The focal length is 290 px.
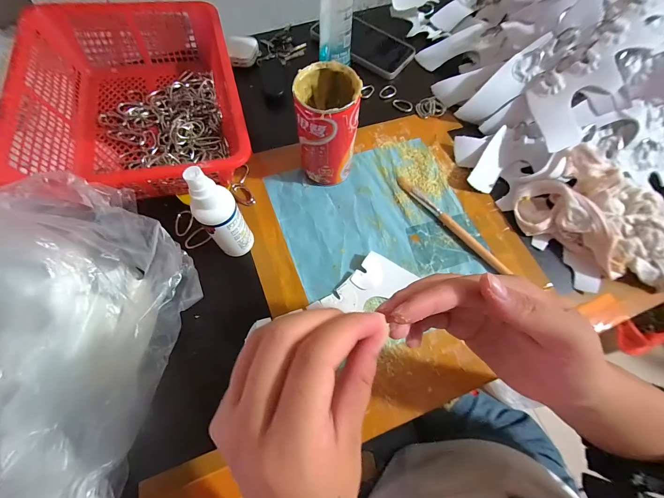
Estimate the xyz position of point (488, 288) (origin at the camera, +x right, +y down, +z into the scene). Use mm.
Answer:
(83, 21, 153)

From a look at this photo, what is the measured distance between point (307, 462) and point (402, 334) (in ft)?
0.301

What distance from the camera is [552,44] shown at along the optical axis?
0.356 meters

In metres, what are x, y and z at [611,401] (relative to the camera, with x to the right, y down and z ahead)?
(0.165, 0.090, 0.170)

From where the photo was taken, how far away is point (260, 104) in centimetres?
43.3

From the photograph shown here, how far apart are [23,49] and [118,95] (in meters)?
0.090

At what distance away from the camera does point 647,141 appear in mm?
340

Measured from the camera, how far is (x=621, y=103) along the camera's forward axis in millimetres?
332

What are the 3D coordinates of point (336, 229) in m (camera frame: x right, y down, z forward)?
(0.006, -0.024, 0.343)

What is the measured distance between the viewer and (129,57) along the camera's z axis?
0.417 metres

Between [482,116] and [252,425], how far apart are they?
43.9cm

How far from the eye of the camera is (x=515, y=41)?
15.03 inches

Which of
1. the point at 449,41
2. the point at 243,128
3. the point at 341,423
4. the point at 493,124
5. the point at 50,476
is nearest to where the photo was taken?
the point at 341,423

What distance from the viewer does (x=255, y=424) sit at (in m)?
0.121

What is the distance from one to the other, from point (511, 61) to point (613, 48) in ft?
0.331

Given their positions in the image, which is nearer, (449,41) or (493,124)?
(493,124)

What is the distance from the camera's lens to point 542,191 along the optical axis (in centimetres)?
33.8

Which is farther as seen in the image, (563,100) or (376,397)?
(563,100)

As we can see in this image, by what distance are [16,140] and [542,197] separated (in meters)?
0.578

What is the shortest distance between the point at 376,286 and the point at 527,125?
0.957 feet

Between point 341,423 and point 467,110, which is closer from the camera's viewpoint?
point 341,423

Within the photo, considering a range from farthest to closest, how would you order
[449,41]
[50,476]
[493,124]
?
[449,41] → [493,124] → [50,476]

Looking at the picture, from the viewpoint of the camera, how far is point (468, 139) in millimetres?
375
